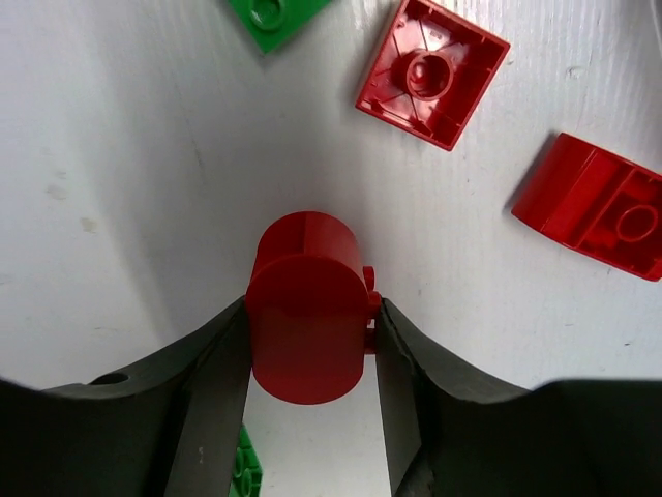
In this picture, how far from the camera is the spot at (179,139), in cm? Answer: ~14.0 cm
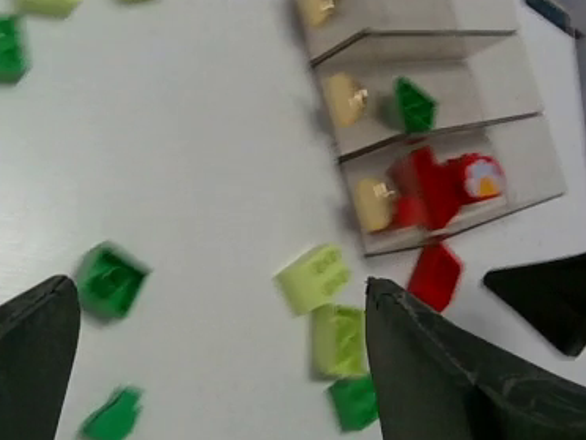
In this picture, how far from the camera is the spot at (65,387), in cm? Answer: ~13.6 cm
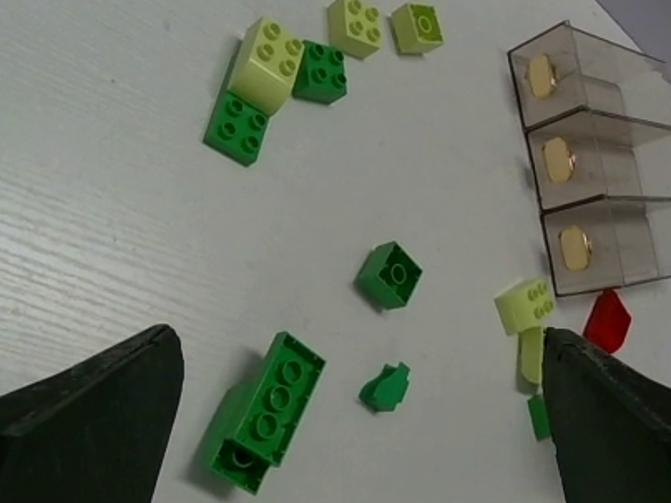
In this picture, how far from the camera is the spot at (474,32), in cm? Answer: ~57.7 cm
